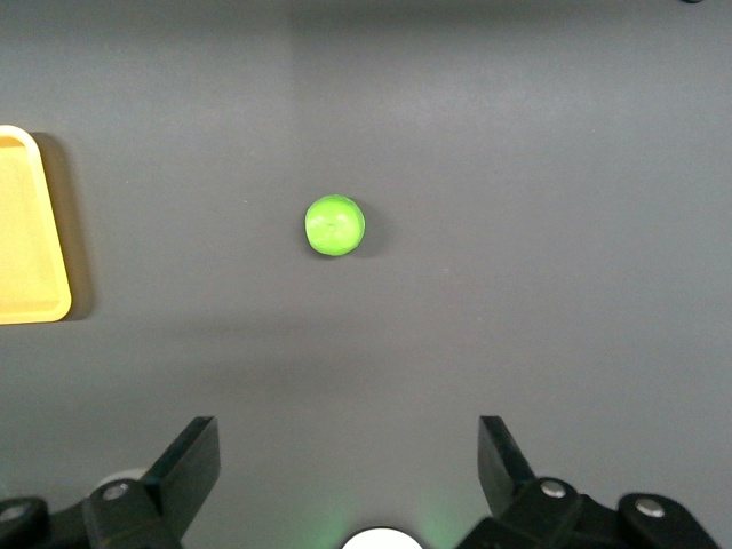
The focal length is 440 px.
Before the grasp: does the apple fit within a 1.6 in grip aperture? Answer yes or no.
No.
